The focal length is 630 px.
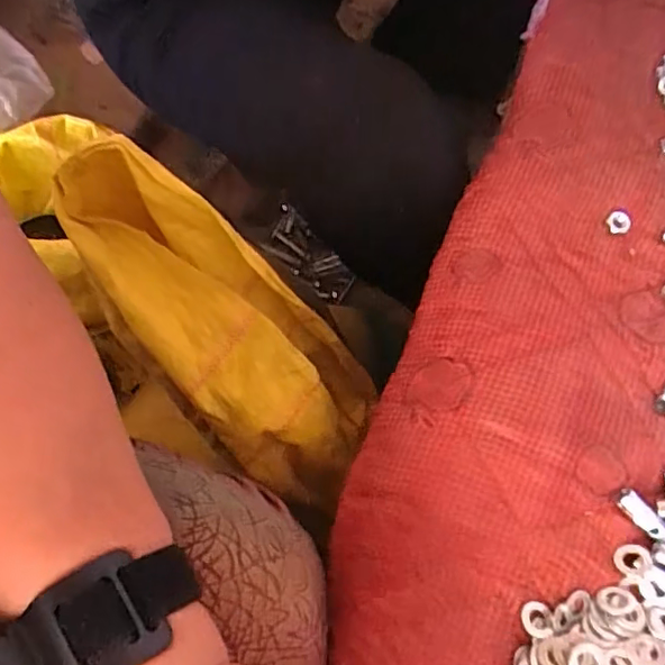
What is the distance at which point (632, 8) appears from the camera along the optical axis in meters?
0.456

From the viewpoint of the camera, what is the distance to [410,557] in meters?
0.295

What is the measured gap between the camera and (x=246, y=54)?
60.1cm

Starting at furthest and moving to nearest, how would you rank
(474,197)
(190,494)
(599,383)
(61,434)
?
(474,197), (599,383), (190,494), (61,434)

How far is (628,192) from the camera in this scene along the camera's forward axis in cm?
40.4

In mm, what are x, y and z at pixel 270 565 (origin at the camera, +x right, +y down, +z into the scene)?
(-27, 99, 257)

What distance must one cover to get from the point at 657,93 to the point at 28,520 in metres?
0.460

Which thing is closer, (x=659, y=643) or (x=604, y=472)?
(x=659, y=643)

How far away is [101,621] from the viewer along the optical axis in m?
0.184

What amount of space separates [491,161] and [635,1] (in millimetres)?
160

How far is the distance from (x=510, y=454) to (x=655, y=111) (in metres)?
0.270

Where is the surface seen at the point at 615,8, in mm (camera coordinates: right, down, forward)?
(185, -213, 450)

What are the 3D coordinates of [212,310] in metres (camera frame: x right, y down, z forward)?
(-0.076, -0.012, 0.387)

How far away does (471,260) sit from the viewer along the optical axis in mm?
380

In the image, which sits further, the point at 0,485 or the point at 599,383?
the point at 599,383

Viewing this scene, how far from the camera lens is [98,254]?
37.6 centimetres

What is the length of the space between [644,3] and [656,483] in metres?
0.332

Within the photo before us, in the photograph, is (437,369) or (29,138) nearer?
(437,369)

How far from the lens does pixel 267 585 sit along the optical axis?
0.250 meters

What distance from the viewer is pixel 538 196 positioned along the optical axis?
0.393 meters

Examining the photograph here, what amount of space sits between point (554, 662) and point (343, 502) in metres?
0.119

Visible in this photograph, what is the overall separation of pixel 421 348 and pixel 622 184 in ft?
0.542

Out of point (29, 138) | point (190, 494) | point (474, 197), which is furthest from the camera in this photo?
point (29, 138)
